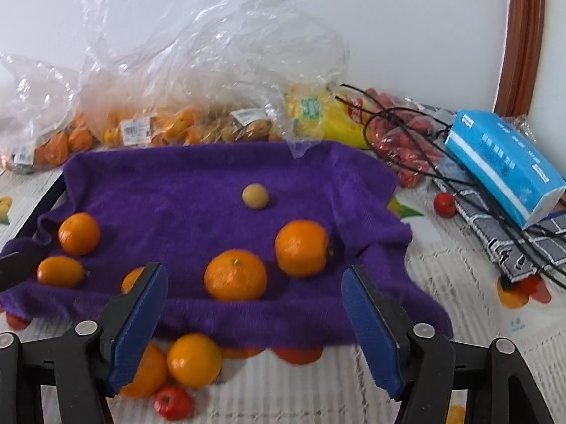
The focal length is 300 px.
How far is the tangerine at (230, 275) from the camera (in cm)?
20.5
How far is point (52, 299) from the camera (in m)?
0.179
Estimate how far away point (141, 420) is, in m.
0.141
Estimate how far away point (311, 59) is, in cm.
29.6
